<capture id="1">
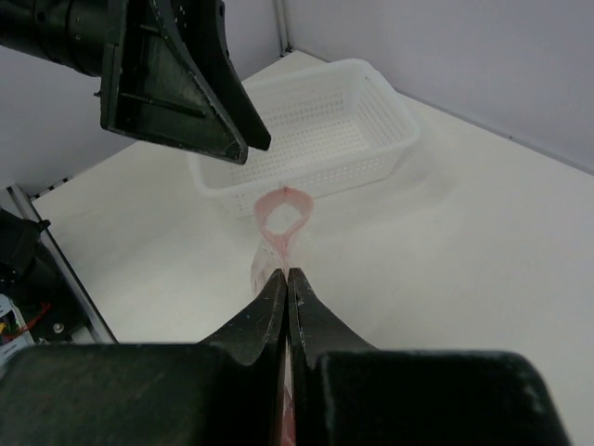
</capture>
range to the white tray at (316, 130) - 28.4 inches
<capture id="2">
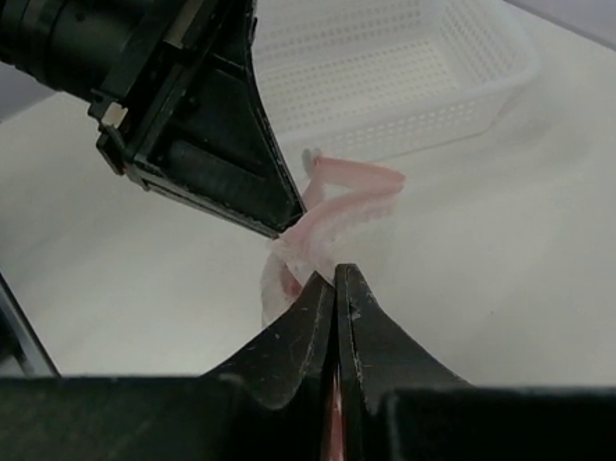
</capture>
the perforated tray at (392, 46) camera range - 27.2 inches
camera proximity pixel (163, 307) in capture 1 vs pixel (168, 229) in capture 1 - Pixel (163, 307) in capture 1
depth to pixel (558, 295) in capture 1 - 18.4 inches
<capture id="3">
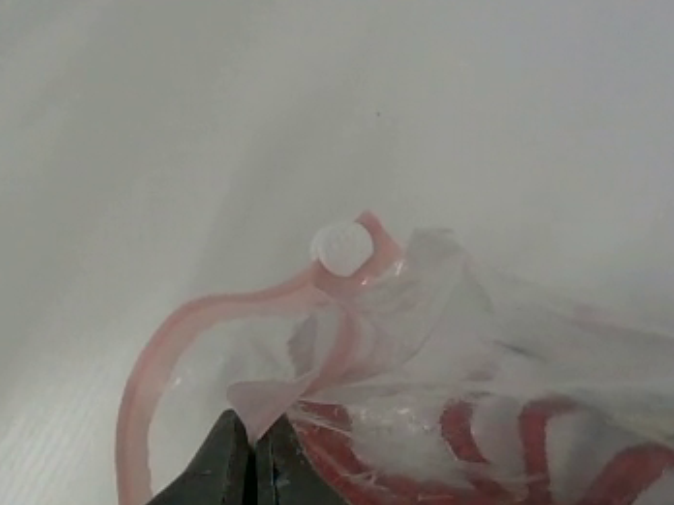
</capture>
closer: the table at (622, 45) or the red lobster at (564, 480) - The red lobster
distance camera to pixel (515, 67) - 15.0 inches
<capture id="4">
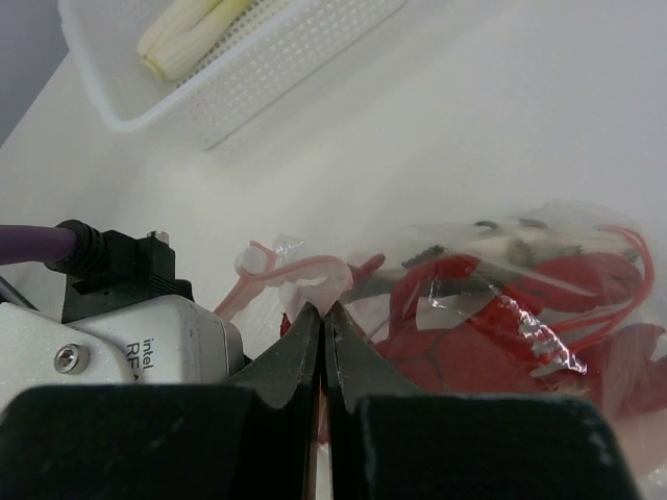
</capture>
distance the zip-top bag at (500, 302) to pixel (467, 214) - 3.2 inches
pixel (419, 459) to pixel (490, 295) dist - 11.2 inches
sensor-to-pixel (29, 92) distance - 23.6 inches
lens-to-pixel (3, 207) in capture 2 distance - 24.9 inches
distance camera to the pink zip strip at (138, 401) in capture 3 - 13.9 inches
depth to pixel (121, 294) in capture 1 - 21.2 inches
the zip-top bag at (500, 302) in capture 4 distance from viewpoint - 11.3 inches
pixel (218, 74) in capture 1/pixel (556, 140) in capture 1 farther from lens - Pixel (556, 140) in capture 1
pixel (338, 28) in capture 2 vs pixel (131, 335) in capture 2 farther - Pixel (338, 28) in capture 2
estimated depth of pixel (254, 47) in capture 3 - 15.8 inches
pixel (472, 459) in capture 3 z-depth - 13.0 inches
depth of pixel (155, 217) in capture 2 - 23.2 inches
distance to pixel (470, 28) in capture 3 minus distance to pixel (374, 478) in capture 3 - 2.4 inches
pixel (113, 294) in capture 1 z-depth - 21.3 inches
